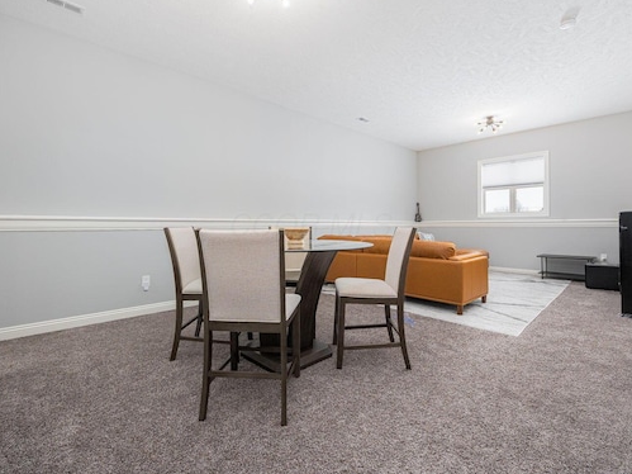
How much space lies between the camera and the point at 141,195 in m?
3.53

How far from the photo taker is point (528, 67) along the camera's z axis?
12.4 feet

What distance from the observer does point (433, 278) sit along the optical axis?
3.68 meters

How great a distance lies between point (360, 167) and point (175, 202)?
3686 mm

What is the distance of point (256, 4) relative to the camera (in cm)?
265

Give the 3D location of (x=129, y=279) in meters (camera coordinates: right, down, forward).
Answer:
(-1.89, 0.42, 3.43)

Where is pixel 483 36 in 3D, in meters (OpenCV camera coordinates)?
(1.56, -1.89, 3.13)

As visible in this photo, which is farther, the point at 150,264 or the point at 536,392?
the point at 150,264

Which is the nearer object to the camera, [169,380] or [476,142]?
[169,380]

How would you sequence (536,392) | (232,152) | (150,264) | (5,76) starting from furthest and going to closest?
(232,152) → (150,264) → (5,76) → (536,392)

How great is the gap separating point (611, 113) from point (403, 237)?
5.55 m

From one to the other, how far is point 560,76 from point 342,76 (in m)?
2.59

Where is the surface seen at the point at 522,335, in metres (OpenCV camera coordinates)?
(1.71, 0.81, 2.88)

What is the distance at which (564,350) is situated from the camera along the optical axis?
100 inches

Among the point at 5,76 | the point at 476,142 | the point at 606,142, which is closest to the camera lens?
the point at 5,76

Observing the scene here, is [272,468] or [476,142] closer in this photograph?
[272,468]

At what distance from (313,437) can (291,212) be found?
3883mm

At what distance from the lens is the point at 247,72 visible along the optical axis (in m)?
3.89

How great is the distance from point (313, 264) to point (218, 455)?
3.77 ft

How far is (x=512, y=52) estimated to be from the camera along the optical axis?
11.3ft

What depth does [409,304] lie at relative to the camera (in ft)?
12.8

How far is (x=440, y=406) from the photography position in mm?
1763

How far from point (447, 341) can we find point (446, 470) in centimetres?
152
